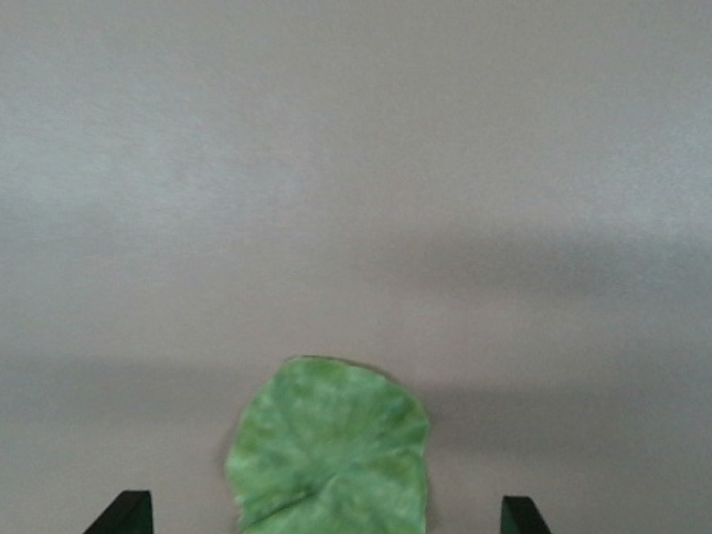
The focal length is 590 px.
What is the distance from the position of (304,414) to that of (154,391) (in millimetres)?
79

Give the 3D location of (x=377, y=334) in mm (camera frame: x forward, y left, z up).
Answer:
(301, -11, -35)

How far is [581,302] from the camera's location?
298 millimetres

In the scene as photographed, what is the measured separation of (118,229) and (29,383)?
93 mm

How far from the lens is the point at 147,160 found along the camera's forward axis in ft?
0.965

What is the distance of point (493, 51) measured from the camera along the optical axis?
0.949ft

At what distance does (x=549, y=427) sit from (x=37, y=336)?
269 mm

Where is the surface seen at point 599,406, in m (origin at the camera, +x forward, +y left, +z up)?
(0.302, -0.128, -0.073)

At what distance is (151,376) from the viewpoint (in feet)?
0.992

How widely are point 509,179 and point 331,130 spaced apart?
0.091 m

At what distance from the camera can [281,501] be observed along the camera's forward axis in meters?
0.297

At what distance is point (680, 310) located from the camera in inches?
11.75

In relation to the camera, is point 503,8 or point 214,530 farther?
point 214,530

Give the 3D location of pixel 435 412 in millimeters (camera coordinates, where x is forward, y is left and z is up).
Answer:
(304, -41, -76)

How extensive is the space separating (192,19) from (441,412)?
23.0cm

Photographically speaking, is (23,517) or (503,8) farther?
(23,517)

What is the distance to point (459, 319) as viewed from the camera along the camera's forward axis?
0.300 m

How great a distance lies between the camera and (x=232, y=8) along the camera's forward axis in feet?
0.946

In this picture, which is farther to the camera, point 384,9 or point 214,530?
point 214,530

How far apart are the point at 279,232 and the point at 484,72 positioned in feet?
0.414

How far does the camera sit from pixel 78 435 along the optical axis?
1.000 feet
